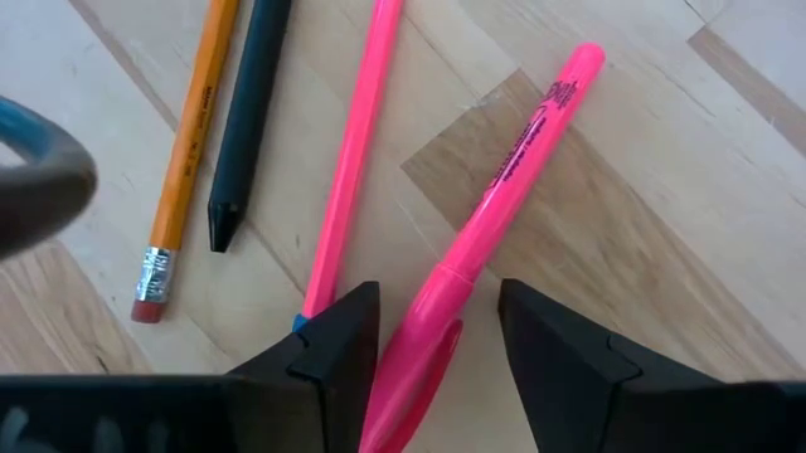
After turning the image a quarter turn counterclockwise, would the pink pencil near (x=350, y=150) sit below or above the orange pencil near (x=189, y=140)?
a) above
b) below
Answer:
a) above
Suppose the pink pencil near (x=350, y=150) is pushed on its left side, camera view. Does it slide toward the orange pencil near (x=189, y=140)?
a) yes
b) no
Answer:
b) no
